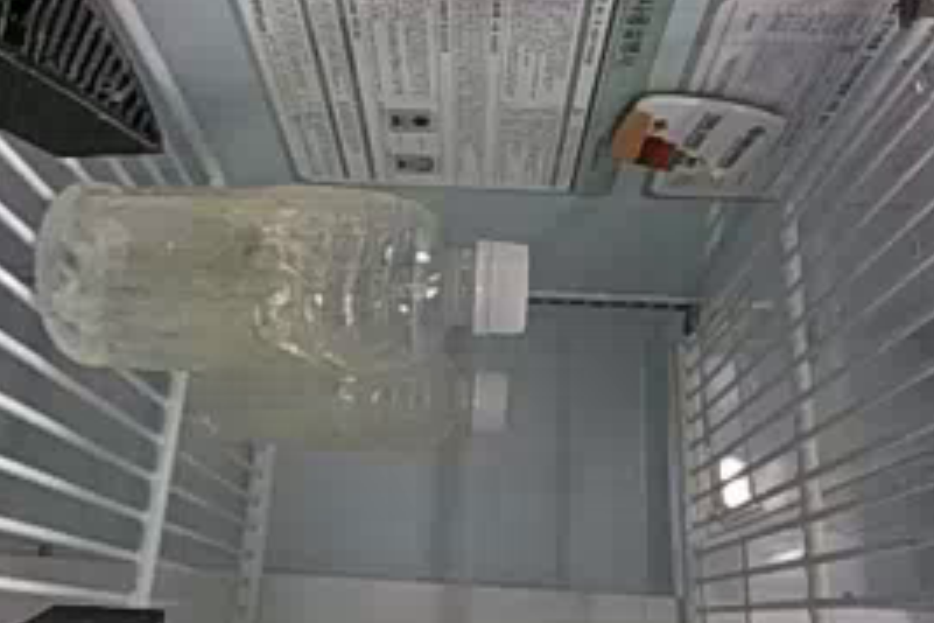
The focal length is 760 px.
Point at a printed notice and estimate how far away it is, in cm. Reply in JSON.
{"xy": [432, 78], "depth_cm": 31.7}
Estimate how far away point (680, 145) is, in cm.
33.8
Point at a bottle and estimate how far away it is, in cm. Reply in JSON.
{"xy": [204, 281], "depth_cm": 23.6}
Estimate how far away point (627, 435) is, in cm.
52.1
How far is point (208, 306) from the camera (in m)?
0.238
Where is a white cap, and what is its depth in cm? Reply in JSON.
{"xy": [498, 306], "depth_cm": 24.4}
